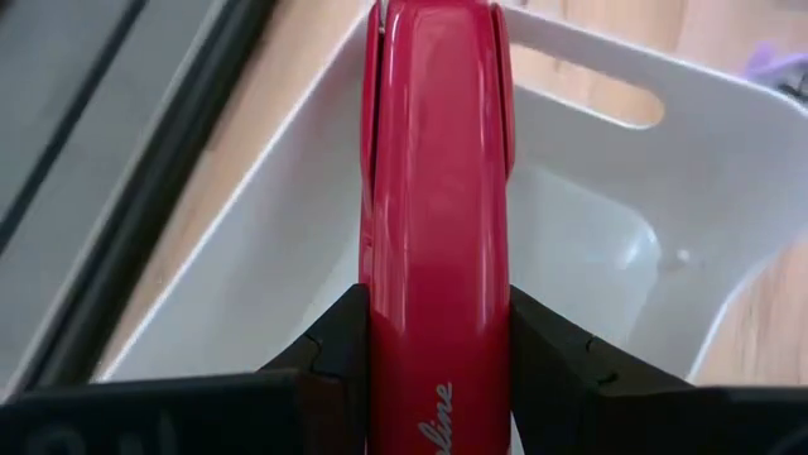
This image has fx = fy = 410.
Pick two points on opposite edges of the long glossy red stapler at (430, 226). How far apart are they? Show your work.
Physical span ~ 3.4 cm
Opposite edges: (361, 226), (506, 228)
Apparent span = sqrt((506 - 361)**2 + (228 - 226)**2) = 145 px
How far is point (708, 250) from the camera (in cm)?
16.7
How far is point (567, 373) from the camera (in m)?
0.065
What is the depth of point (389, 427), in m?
0.078
